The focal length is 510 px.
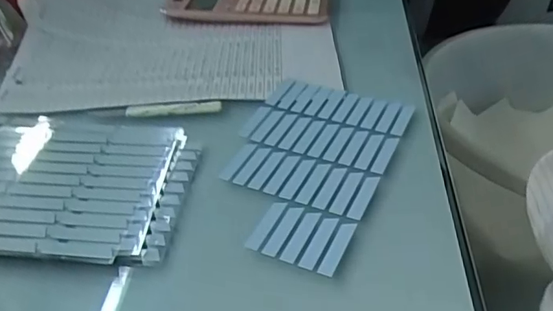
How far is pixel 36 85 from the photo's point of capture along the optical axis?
0.459m

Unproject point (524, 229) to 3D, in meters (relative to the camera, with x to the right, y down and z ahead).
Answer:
(0.336, 0.101, 0.695)

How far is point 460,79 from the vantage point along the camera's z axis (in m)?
1.002

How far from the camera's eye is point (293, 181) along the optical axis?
0.337 m

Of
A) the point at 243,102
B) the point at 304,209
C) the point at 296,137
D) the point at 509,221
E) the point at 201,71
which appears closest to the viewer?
the point at 304,209

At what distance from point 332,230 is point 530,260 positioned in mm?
537

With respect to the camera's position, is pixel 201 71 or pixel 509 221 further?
pixel 509 221

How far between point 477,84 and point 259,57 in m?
0.709

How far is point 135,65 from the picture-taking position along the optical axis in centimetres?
47.9

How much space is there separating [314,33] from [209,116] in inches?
7.09

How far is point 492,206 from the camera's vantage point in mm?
704

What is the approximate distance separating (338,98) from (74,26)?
0.294 m

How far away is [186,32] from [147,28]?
43mm

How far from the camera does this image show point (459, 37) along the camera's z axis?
3.021 ft

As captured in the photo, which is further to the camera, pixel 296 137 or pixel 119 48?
pixel 119 48

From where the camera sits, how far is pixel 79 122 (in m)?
0.404

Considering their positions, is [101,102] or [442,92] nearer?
[101,102]

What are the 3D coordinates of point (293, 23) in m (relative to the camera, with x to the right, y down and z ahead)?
(0.017, -0.136, 0.527)

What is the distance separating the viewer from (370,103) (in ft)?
1.311

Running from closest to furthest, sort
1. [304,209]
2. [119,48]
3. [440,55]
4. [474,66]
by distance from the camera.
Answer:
[304,209] → [119,48] → [440,55] → [474,66]

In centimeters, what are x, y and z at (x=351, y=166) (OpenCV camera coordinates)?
(5.1, 0.8, 34.8)

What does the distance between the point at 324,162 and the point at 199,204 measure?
0.090 metres

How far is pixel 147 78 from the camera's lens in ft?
1.521
